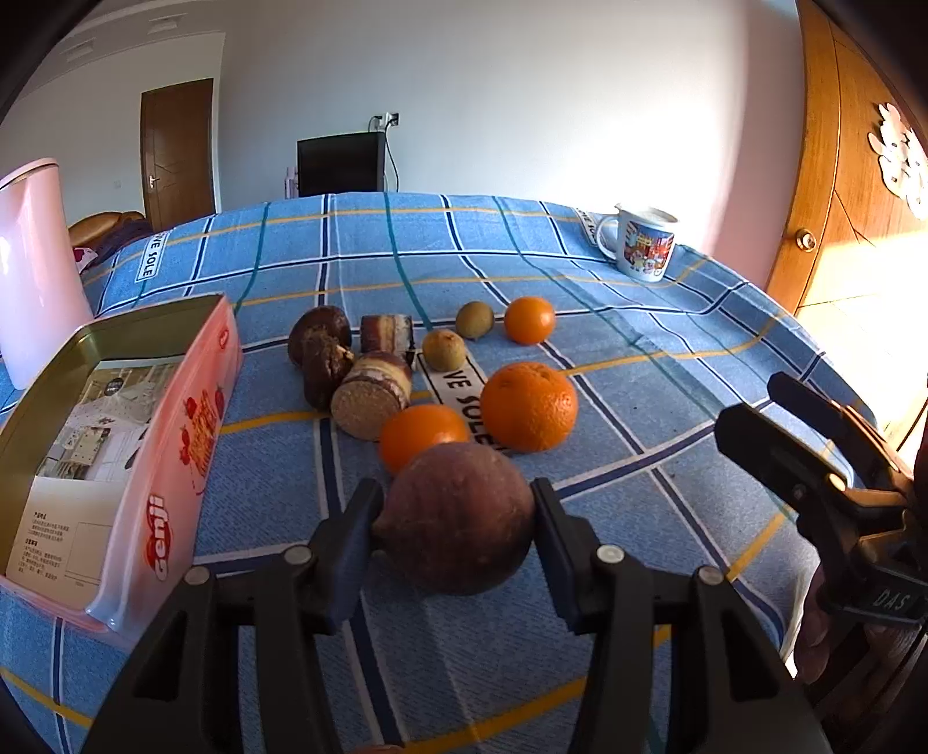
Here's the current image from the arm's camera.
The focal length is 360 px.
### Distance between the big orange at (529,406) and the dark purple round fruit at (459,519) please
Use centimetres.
7.5 centimetres

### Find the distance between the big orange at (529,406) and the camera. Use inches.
6.0 inches

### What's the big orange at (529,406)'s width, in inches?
1.8 inches

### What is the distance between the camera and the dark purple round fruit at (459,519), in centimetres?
9.0 centimetres

